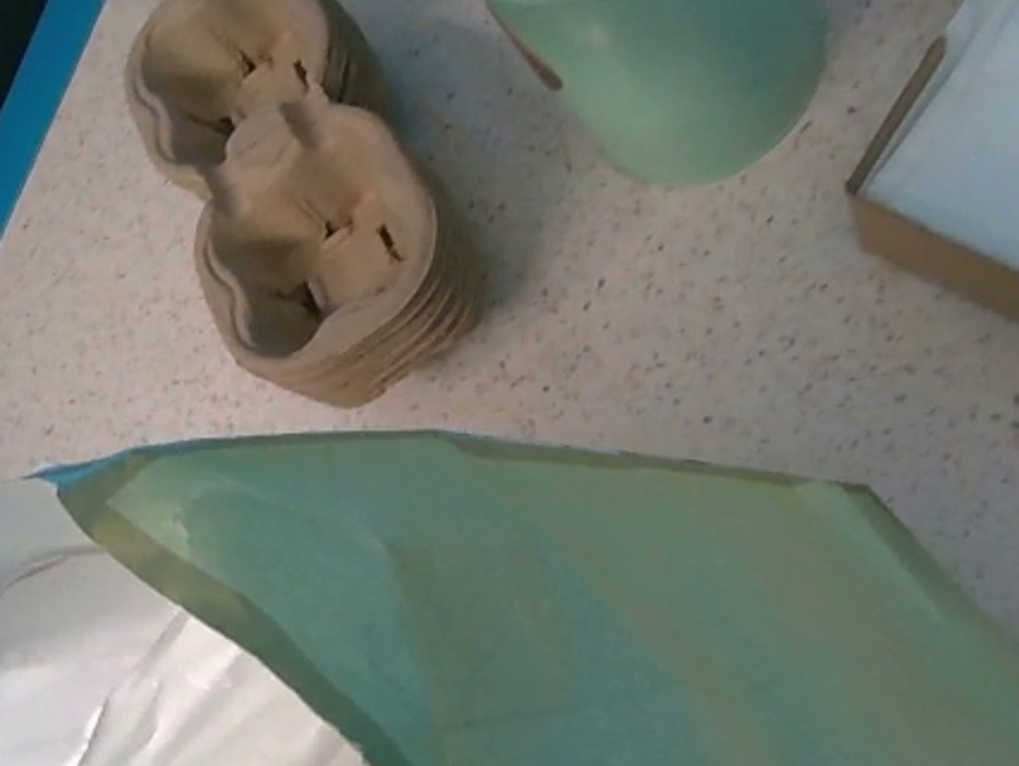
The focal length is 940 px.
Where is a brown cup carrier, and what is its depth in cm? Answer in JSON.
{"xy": [336, 269], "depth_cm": 42.3}
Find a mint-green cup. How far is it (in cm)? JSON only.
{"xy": [670, 25], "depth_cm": 30.4}
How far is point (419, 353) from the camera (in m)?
0.39
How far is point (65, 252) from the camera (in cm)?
60.8
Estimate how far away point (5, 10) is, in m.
0.66
